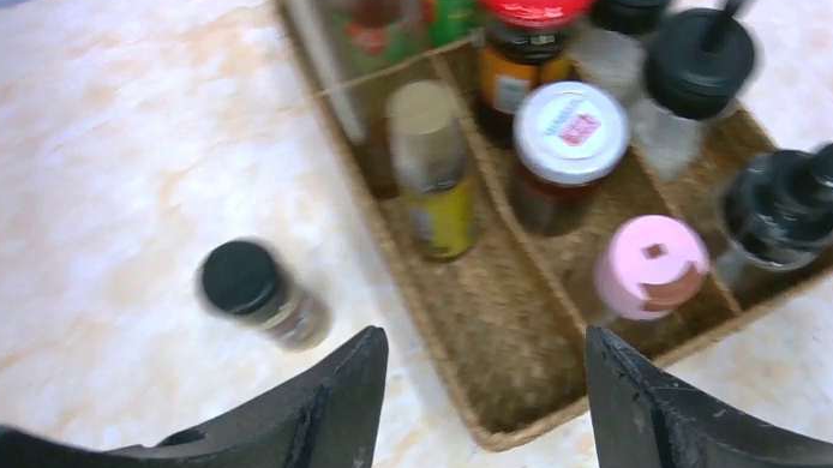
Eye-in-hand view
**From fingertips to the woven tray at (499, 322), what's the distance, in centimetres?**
20.7 cm.

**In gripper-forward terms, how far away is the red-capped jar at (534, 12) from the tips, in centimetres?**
19.5 cm.

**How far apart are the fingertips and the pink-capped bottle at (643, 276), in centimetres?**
13.0 cm.

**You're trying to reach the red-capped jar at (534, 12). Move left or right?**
Right.

